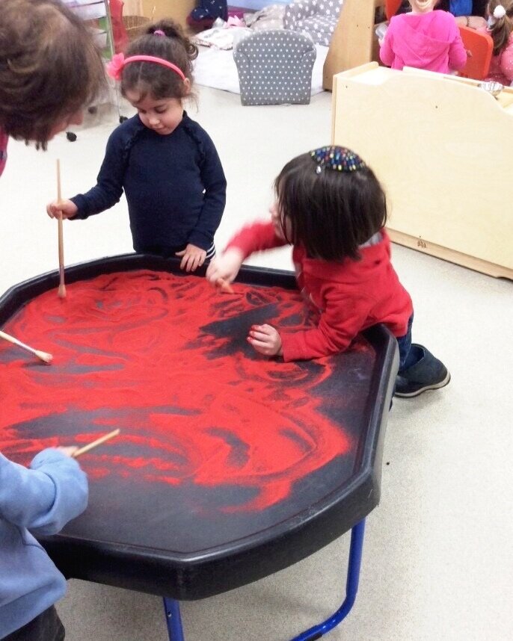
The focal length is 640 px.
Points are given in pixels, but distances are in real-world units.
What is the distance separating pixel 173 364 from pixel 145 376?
60 millimetres

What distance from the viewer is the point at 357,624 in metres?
1.15

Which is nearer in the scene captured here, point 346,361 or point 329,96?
point 346,361

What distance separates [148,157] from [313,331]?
0.57 meters

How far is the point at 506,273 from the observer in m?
2.01

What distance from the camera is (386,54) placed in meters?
2.61

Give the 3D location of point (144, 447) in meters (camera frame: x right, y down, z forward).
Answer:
(-0.17, 0.19, 0.96)

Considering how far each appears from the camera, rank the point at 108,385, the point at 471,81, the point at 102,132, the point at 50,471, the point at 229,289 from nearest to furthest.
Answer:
the point at 50,471 → the point at 108,385 → the point at 229,289 → the point at 471,81 → the point at 102,132

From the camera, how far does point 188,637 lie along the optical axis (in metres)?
1.13

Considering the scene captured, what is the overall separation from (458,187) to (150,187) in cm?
103

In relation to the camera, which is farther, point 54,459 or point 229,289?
point 229,289

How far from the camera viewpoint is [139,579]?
0.79 metres

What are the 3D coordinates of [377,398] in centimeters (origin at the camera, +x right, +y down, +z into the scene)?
(19, 12, 102)

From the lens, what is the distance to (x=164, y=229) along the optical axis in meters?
1.48

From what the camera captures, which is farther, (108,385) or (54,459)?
(108,385)

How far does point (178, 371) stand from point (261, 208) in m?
1.49

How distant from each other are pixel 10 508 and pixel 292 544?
0.34m

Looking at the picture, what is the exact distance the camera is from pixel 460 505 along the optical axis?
1.33 metres

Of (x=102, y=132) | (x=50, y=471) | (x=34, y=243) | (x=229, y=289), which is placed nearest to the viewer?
(x=50, y=471)

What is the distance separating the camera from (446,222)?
2066 mm

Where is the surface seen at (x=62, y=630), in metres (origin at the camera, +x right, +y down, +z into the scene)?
(-0.27, 0.43, 0.89)

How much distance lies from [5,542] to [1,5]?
2.05 feet

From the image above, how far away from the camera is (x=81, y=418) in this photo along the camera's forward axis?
1022 mm
